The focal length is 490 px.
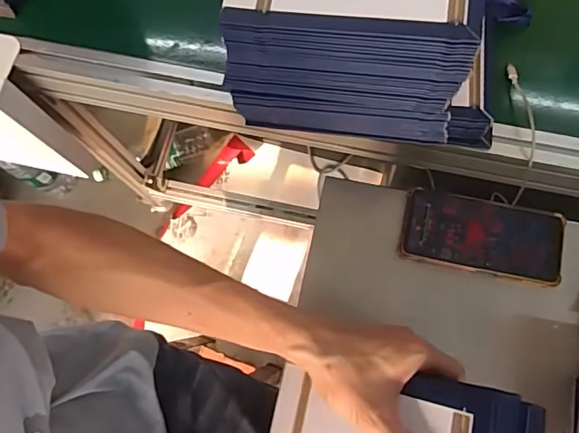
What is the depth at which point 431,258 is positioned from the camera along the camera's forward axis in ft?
1.670

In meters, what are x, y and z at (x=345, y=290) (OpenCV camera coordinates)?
(0.062, 0.082, 0.541)

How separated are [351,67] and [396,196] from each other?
16.3 centimetres

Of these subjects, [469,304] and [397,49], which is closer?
[397,49]

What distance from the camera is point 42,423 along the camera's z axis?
14.48 inches

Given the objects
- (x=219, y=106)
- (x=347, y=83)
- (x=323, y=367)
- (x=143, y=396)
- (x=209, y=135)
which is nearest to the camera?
(x=323, y=367)

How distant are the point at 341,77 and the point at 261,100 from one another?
0.285ft

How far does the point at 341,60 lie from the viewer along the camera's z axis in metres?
0.421

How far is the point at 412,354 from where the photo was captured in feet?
1.176

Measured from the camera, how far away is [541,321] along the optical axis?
493 mm

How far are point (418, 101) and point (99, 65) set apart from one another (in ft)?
1.372

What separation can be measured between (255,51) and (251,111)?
0.083m

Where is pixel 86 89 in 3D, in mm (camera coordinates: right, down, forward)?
(-266, -169, 675)

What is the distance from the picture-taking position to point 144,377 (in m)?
0.501

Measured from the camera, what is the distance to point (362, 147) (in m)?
0.634

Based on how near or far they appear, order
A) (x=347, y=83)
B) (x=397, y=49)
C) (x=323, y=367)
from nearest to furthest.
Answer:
1. (x=323, y=367)
2. (x=397, y=49)
3. (x=347, y=83)

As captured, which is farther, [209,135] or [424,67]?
[209,135]

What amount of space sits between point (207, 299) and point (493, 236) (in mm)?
307

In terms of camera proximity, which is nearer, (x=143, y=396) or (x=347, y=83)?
(x=347, y=83)

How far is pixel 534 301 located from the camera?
50.1cm

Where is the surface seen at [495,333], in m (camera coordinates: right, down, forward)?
(0.219, 0.124, 0.510)

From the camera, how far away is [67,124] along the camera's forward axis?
0.802 metres
